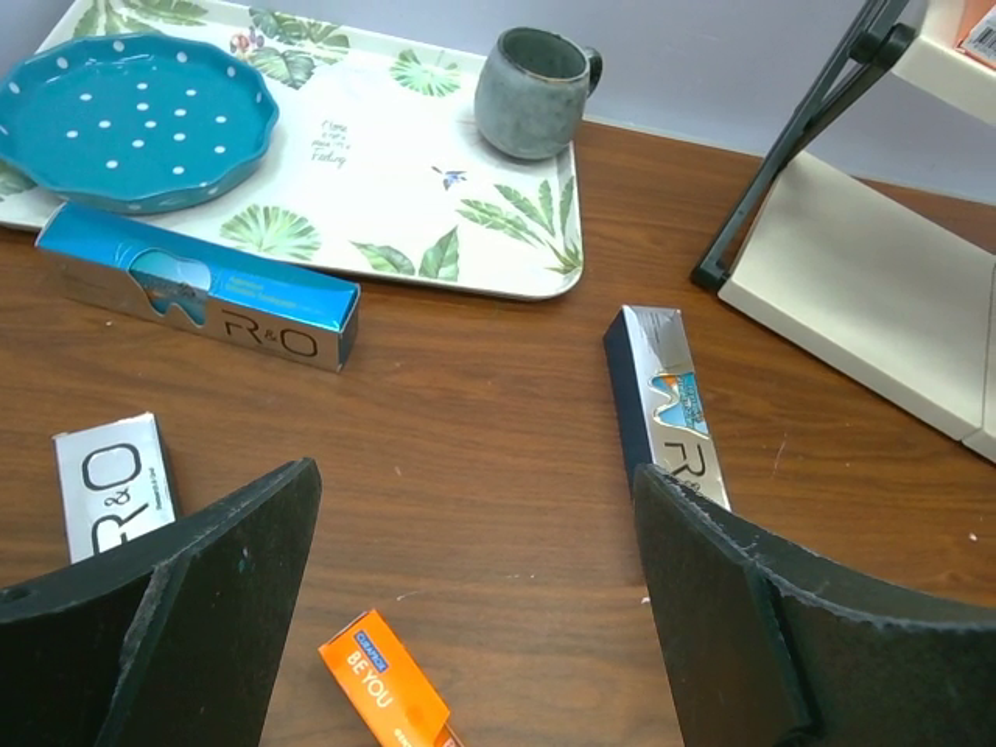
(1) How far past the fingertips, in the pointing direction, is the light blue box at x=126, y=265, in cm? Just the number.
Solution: 21
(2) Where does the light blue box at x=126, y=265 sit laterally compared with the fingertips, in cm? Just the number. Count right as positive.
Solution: -22
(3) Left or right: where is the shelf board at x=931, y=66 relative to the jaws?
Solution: right
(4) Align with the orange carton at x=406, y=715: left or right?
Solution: left
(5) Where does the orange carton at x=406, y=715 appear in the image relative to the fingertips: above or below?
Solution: below
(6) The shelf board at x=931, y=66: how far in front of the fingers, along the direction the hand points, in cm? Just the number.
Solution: 27
